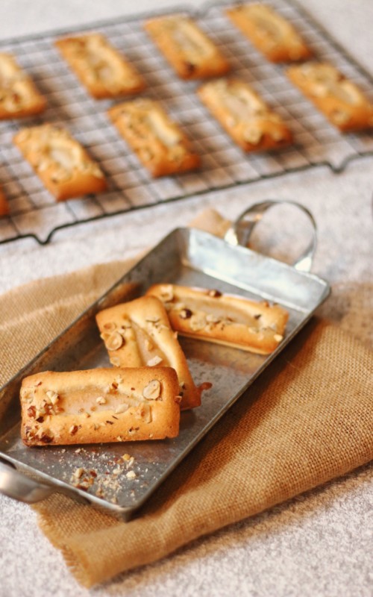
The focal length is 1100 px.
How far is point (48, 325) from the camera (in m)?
0.652
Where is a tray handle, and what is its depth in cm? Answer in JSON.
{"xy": [256, 216], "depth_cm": 70.4}
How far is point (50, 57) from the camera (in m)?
0.916
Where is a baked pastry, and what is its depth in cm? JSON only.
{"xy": [100, 406], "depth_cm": 57.6}
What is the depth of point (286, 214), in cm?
78.5
